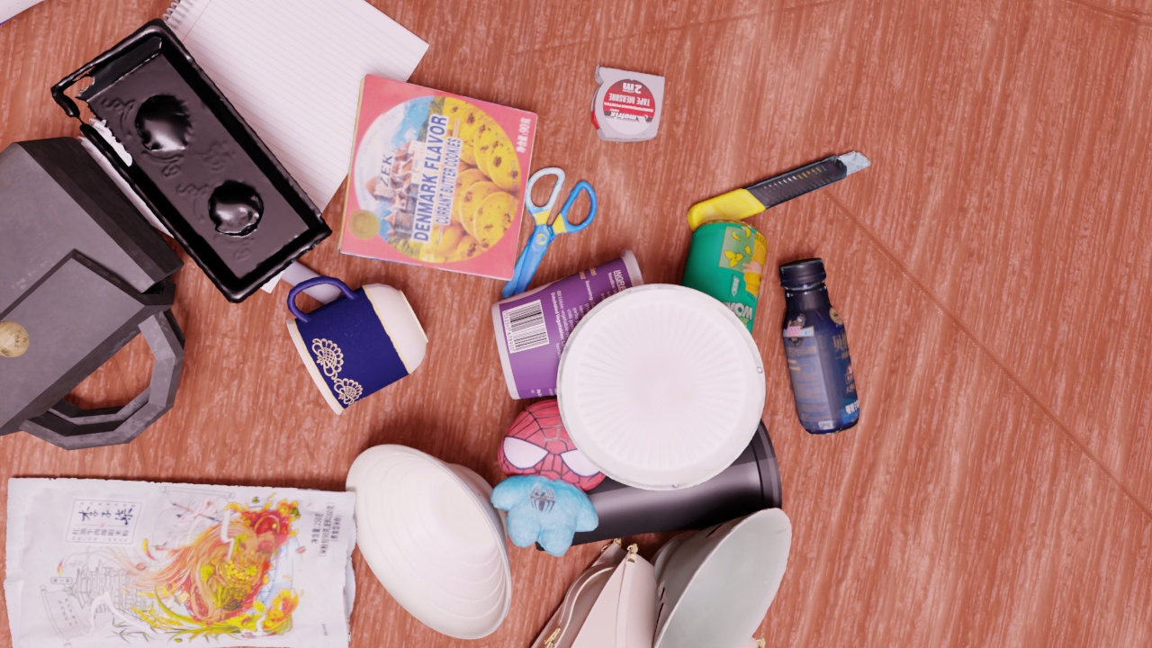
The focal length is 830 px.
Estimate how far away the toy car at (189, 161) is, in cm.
61.2
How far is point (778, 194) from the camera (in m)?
0.75
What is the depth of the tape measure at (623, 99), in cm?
72.7
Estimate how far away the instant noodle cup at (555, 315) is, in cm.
69.5
